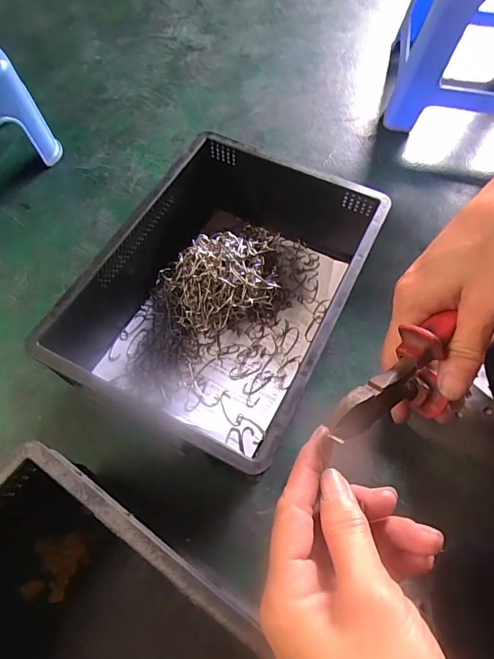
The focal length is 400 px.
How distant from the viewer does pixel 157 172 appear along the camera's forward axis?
62.8cm

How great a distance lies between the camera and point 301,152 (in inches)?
26.04

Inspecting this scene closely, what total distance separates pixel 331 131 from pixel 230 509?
0.60 m

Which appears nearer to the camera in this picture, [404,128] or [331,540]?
[331,540]

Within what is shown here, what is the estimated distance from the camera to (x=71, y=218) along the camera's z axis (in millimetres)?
585

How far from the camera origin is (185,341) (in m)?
0.49

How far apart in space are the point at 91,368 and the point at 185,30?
728mm

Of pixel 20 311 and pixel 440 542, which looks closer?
pixel 440 542

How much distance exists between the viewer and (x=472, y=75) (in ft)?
2.89

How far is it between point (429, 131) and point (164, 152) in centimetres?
65.1

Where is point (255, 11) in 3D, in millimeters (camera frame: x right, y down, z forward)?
(18, -676, 856)

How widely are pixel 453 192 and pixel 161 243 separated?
0.46 m

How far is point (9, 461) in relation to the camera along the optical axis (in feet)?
1.00

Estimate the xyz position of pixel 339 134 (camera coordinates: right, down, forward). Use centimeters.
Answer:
(15.5, -32.7, 67.3)

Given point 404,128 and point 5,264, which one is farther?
point 404,128

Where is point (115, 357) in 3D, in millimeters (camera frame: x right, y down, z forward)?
(-158, 33, 481)

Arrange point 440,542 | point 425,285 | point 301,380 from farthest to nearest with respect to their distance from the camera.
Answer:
point 301,380, point 425,285, point 440,542

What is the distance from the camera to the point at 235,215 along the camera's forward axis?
57.9 cm

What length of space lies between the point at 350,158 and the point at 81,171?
42.8 cm

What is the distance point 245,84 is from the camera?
0.74m

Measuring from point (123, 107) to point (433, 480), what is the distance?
0.73 metres

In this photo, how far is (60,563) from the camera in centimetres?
37.2

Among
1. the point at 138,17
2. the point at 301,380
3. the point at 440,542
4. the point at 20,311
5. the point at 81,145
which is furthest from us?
the point at 138,17
